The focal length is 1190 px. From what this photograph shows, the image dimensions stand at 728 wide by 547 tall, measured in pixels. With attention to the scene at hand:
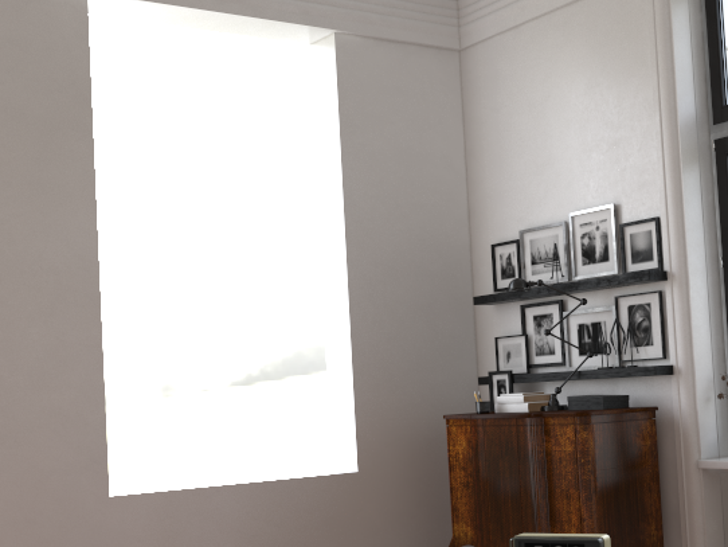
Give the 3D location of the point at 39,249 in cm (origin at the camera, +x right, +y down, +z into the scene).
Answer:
(-173, -13, 638)

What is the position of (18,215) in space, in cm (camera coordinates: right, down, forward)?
(-183, -30, 634)

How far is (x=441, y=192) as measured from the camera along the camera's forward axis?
798 cm

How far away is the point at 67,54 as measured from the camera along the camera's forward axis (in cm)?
660

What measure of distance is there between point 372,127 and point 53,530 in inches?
127

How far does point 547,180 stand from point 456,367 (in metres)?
1.38

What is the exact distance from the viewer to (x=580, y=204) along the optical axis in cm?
722

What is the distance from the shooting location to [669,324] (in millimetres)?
6596

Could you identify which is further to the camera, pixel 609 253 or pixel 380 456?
pixel 380 456

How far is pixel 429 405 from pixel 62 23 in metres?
3.24

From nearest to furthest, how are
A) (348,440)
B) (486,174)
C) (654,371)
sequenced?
(654,371) → (348,440) → (486,174)

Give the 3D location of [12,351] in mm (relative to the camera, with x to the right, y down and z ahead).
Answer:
(-1843, 410, 6236)

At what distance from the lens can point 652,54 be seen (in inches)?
266

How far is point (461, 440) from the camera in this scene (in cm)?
711

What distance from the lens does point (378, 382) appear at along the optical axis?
752cm

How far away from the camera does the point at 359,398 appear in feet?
24.4

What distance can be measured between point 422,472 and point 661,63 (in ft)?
9.57

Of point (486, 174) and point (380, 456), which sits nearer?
point (380, 456)

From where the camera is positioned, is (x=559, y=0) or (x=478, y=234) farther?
(x=478, y=234)

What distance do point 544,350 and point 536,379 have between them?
0.24 metres

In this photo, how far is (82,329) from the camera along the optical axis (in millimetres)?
6466

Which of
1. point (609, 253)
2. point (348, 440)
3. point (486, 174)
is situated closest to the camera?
point (609, 253)

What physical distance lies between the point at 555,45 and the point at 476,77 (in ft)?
2.51
